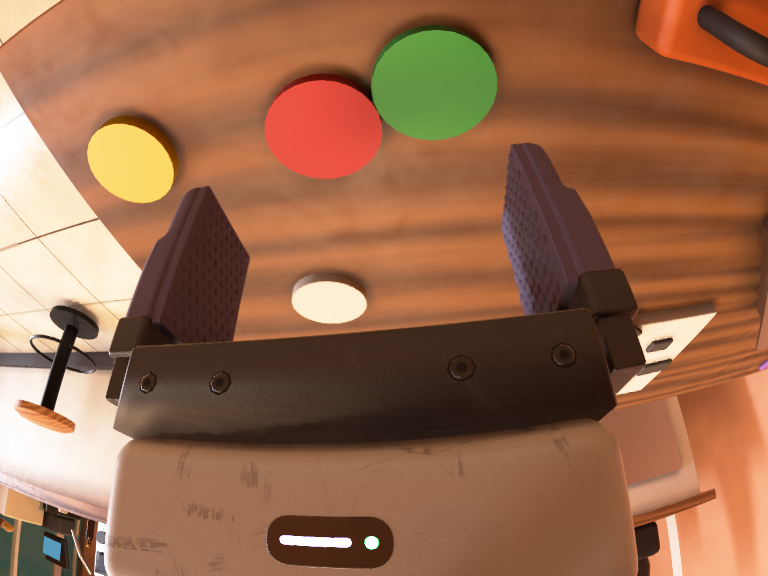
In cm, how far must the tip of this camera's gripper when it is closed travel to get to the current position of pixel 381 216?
10.6

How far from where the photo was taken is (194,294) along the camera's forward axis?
10.4cm

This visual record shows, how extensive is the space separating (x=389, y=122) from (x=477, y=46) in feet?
0.176

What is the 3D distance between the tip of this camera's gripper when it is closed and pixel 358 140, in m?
0.067

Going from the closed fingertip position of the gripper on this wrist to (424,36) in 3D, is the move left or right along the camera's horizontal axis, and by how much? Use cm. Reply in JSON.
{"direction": "right", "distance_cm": 2.3}

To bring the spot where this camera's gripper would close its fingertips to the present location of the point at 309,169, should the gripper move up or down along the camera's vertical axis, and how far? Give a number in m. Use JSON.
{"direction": "up", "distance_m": 0.033}

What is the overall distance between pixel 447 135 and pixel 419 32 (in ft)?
0.177

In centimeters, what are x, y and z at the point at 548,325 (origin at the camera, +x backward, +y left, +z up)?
(-6.5, -2.9, -0.7)

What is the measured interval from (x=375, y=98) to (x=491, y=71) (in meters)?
0.053

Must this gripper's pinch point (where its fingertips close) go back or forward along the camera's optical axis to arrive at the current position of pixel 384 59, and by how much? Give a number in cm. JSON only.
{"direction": "forward", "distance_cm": 1.8}

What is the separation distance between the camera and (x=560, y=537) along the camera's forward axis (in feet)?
0.146

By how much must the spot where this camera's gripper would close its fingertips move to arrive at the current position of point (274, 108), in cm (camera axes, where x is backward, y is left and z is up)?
(-3.5, 4.3, 5.4)

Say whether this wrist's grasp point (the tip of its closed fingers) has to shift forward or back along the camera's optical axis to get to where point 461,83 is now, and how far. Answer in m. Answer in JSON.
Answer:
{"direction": "forward", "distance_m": 0.027}

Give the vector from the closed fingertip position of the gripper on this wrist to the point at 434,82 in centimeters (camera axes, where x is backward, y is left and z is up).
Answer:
(-2.7, -2.9, 6.2)

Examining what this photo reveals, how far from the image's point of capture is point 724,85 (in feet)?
0.469

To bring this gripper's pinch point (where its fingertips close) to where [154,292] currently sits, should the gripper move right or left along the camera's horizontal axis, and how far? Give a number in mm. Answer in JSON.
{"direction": "left", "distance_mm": 53}

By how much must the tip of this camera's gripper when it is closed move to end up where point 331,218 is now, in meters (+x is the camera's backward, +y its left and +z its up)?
(-0.105, 0.024, 0.014)

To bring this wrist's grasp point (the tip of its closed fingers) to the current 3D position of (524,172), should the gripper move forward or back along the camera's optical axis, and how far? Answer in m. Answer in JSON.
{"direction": "back", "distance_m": 0.028}

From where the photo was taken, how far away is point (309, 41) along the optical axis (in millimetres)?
145

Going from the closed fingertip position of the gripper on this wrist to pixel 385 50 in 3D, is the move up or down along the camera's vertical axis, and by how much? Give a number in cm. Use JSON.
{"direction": "up", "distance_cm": 7.1}
